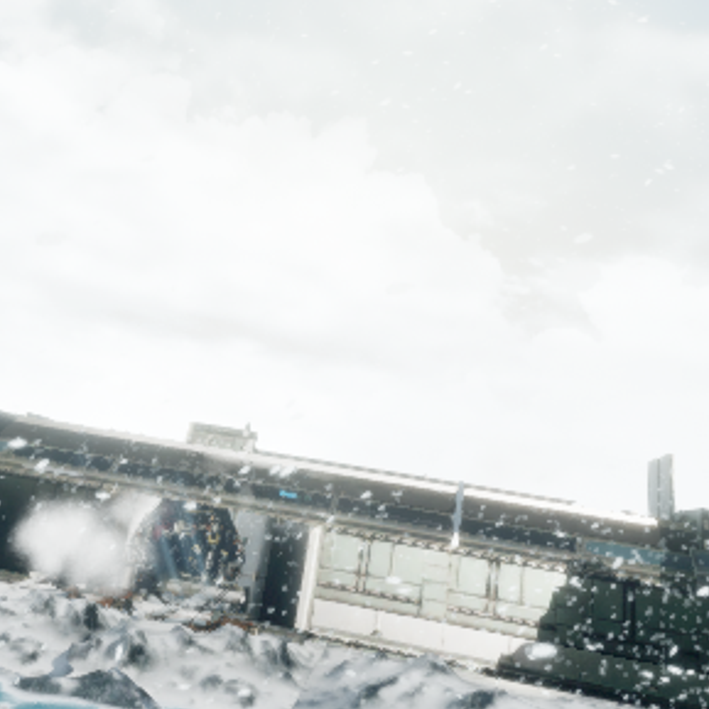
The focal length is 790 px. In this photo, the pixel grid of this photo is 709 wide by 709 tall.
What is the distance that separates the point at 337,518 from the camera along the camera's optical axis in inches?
978

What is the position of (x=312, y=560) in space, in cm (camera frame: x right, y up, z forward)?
(-121, -563, 2435)

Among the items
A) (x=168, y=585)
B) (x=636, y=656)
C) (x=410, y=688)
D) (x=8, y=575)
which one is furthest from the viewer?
(x=168, y=585)

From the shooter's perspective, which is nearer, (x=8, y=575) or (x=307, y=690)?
(x=307, y=690)

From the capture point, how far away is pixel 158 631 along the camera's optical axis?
22087mm

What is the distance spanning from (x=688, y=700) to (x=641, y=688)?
1.14 m

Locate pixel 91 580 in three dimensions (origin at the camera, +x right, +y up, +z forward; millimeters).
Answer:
(-7551, -6186, 24409)

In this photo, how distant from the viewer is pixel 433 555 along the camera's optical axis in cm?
2385

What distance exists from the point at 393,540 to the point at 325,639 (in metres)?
3.13

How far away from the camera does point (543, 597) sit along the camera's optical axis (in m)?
23.3

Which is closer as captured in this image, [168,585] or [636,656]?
[636,656]

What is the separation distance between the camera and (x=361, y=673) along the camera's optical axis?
20.9 meters

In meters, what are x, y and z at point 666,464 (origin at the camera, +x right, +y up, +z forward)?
(11.14, -3.67, 29.73)

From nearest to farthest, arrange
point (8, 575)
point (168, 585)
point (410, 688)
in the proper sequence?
point (410, 688), point (8, 575), point (168, 585)

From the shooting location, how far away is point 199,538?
3162 centimetres

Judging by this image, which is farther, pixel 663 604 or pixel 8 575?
pixel 8 575

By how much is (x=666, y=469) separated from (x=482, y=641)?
1063 cm

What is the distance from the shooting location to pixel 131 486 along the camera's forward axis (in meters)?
25.7

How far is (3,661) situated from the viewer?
18.9 meters

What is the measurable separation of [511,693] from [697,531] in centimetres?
815

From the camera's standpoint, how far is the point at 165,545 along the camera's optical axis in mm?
34487

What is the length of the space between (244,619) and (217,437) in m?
8.65

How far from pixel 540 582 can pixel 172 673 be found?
998cm
